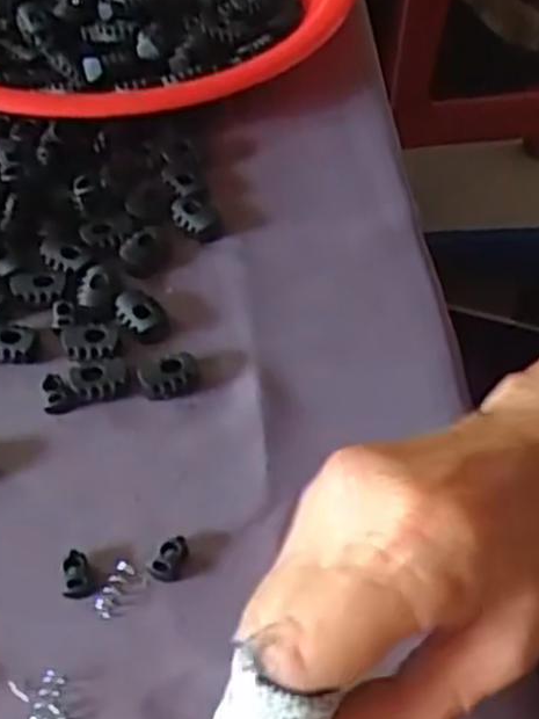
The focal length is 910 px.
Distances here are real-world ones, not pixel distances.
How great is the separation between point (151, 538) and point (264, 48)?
254 mm

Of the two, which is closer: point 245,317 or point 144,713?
point 144,713

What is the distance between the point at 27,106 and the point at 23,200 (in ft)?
0.157

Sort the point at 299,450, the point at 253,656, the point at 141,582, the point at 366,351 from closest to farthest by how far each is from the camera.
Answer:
the point at 253,656, the point at 141,582, the point at 299,450, the point at 366,351

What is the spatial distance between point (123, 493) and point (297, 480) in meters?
0.061

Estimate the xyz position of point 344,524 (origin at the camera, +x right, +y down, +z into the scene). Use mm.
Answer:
(17, 37, 199)

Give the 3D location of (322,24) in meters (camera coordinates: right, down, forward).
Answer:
(0.027, -0.160, 0.462)

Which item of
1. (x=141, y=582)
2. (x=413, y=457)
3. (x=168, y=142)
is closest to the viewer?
(x=413, y=457)

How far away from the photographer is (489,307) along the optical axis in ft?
2.366

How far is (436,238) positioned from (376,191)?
34.2 centimetres

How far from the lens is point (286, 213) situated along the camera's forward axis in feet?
1.356

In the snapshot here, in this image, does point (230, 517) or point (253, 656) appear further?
point (230, 517)

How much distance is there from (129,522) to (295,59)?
241mm

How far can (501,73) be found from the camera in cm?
73.5

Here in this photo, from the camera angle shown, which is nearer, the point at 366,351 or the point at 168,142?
the point at 366,351

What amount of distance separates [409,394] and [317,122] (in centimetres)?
16.1

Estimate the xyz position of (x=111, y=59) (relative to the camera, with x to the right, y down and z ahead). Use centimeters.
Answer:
(-7.0, -13.2, 43.3)

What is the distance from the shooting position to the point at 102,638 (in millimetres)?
286

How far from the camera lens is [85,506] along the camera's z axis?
1.041 feet

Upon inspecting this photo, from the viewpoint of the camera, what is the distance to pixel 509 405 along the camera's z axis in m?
0.246

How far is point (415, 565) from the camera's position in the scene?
18.4 cm

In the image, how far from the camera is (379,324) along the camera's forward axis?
14.70 inches

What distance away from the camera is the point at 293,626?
18.5cm
